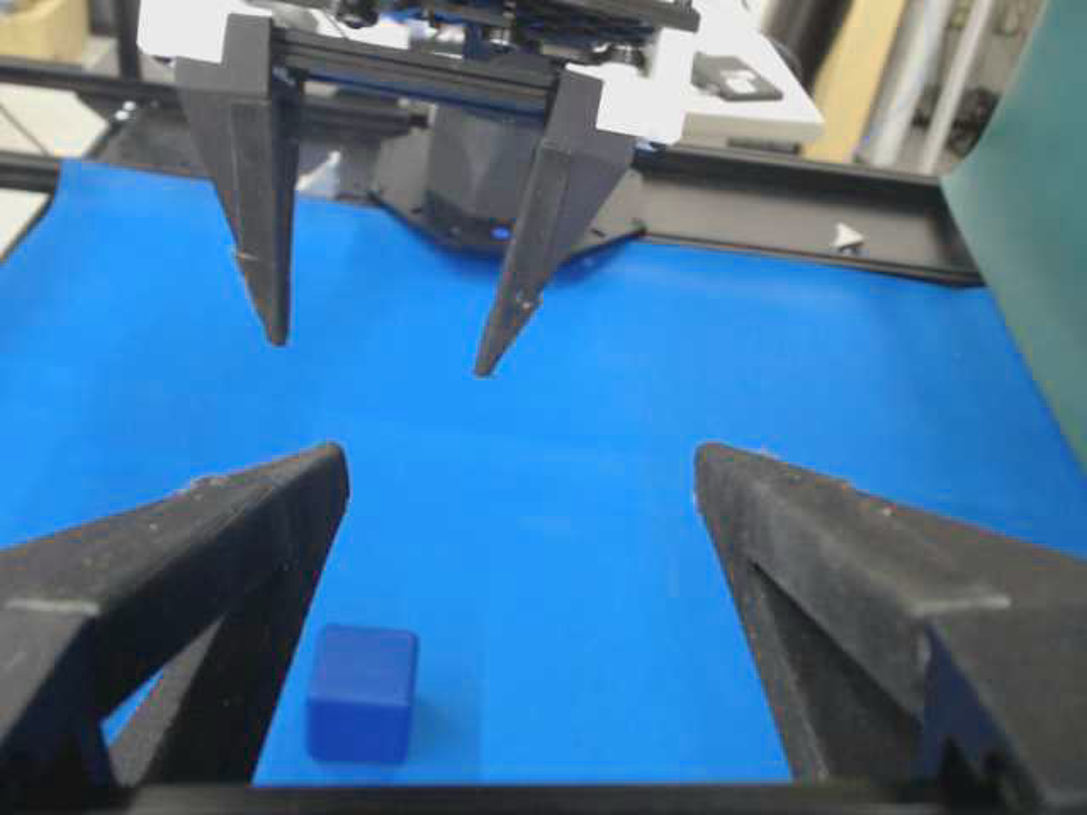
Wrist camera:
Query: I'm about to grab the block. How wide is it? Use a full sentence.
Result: A grasp on the block requires a jaw opening of about 3.8 centimetres.
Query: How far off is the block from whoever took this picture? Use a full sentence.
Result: Seen from the camera, the block lies at a depth of 41.4 centimetres.
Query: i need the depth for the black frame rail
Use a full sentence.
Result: The range from the camera to the black frame rail is 82.3 centimetres.
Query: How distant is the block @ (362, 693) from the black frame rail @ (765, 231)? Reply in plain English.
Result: Straight-line distance, the black frame rail to the block: 53.2 centimetres.
